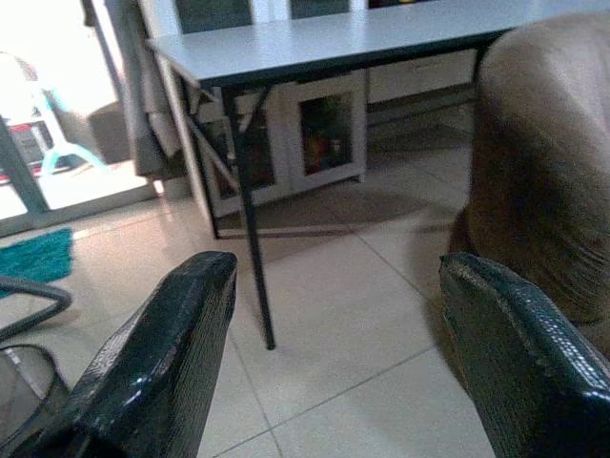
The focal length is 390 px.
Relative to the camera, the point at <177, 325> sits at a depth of 66 mm.
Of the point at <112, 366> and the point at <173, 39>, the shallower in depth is the point at <112, 366>.
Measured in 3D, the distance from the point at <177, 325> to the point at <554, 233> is 613 mm.
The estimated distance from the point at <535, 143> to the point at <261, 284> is 597 mm.
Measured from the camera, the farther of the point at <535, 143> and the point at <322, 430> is the point at <322, 430>.
